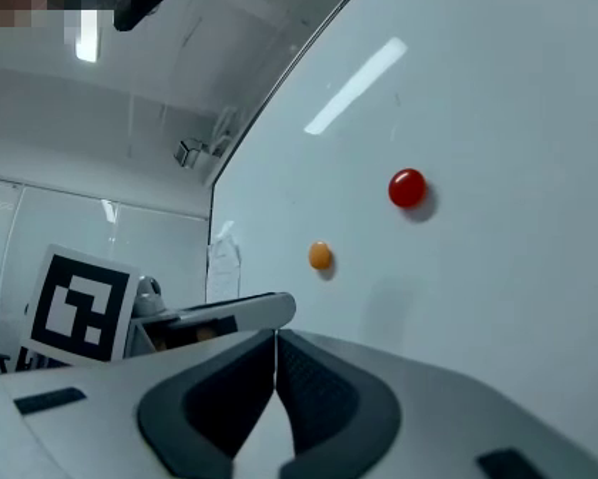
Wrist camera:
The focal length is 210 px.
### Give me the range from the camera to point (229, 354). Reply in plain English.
I'd estimate 8.0 cm.

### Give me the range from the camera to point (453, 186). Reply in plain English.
I'd estimate 12.8 cm.

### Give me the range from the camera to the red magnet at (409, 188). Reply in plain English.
I'd estimate 14.6 cm.

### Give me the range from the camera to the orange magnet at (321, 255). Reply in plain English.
I'd estimate 21.4 cm.

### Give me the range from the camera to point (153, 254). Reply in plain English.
I'd estimate 207.4 cm.

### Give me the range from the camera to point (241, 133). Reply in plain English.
I'd estimate 183.2 cm.

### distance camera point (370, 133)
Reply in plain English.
It's about 18.7 cm away.

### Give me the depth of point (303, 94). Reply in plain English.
28.5 cm from the camera.

